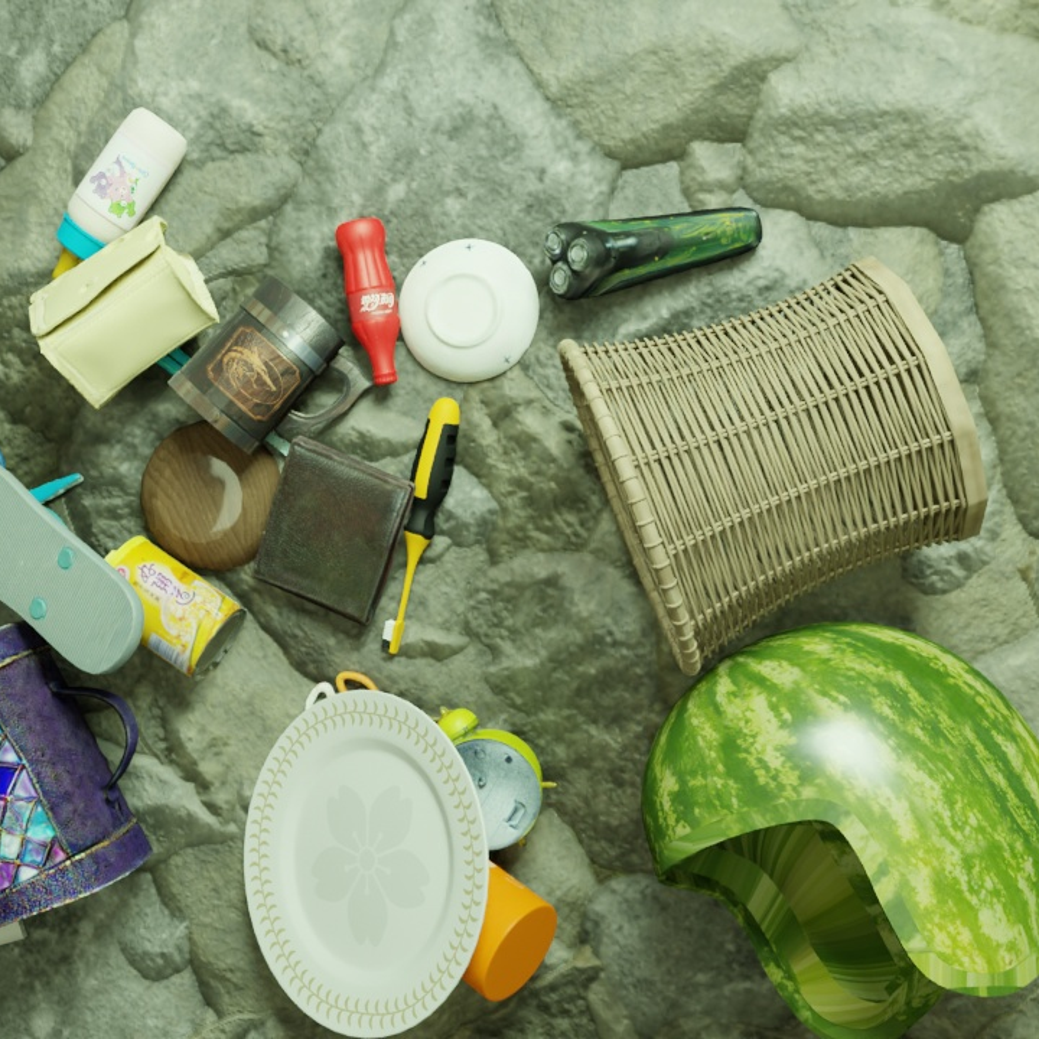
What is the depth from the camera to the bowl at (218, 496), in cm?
100.8
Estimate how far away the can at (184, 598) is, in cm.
100.3
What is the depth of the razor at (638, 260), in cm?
91.3
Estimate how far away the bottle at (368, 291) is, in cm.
96.8
